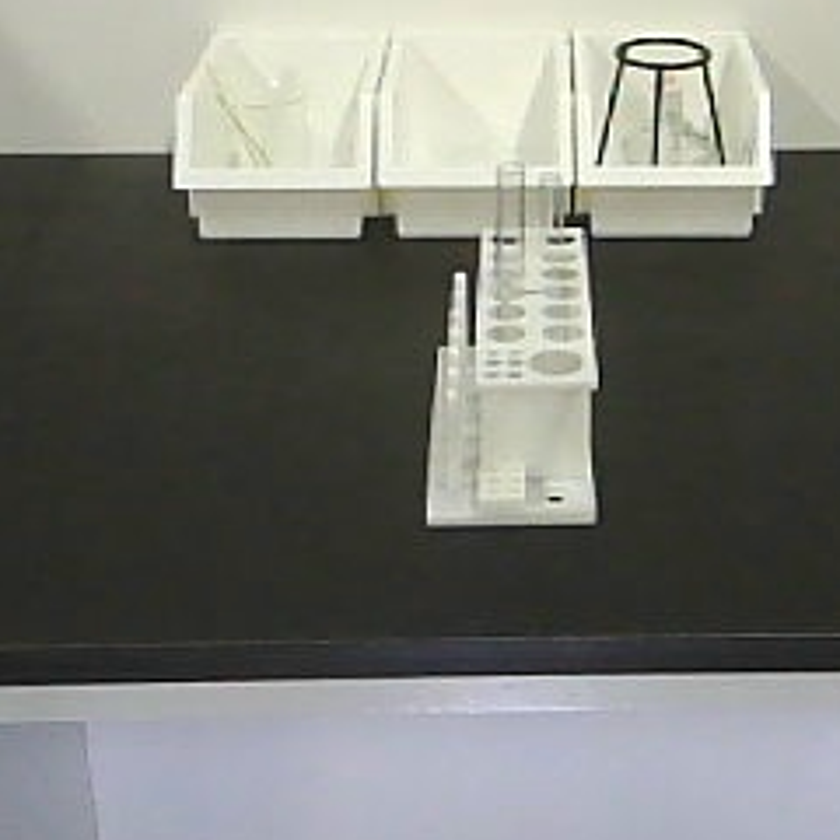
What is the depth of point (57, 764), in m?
1.28
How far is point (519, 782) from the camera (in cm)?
140.9
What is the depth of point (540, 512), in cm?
100.2
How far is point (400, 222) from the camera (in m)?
1.37
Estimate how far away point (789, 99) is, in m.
1.54
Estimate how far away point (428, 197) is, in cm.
135.8
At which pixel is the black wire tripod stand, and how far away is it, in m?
(652, 54), 1.512 m
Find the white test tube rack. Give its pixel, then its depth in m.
(509, 393), 0.976 m
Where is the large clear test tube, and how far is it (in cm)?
(512, 253), 106.4 cm
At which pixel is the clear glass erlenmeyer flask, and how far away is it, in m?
(659, 117), 1.450 m
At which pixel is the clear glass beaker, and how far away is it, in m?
(271, 106), 1.517 m
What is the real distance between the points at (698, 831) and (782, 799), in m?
0.07
